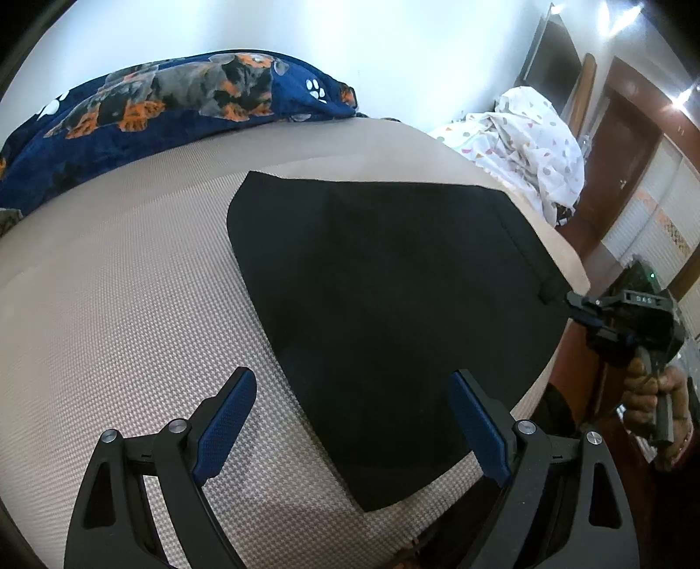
[request] how far between the spot at (474, 273) and the spot at (348, 169)
(Unit: cm)
[reply] 22.8
[request] what depth is the navy dog-print blanket at pixel (166, 114) at
(Unit: cm)
[reply] 26.8
[request] Measure how far the navy dog-print blanket at pixel (166, 114) and the spot at (535, 324) are from each other. (Unit: cm)
[reply] 55.0
[request] Along the camera's viewing axis, how much farther is the spot at (348, 169) than the spot at (474, 273)? (Unit: cm)
[reply] 12.0
